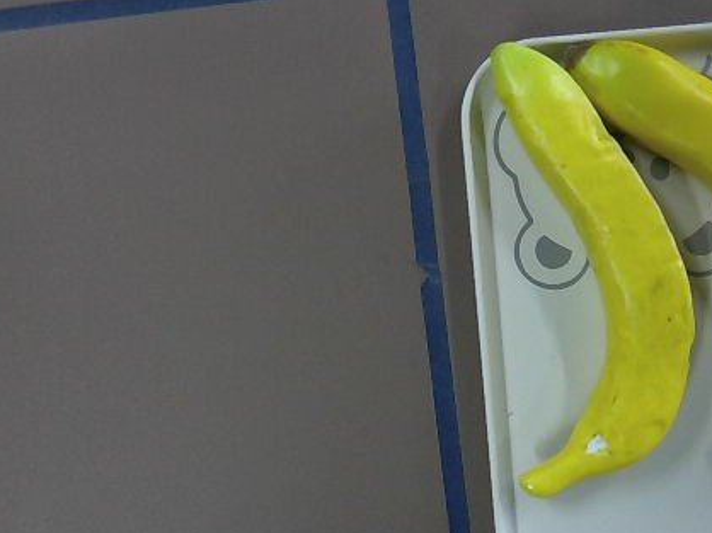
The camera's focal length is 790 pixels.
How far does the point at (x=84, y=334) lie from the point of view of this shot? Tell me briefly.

Around 373 mm.

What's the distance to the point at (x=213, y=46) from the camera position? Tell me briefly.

Depth: 365 mm.

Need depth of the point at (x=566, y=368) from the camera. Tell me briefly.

Estimated at 362 mm.

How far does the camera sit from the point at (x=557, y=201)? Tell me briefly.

Depth: 360 mm.

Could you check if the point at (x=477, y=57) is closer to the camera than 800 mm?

yep

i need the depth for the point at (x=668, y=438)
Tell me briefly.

It's roughly 361 mm from the lens.

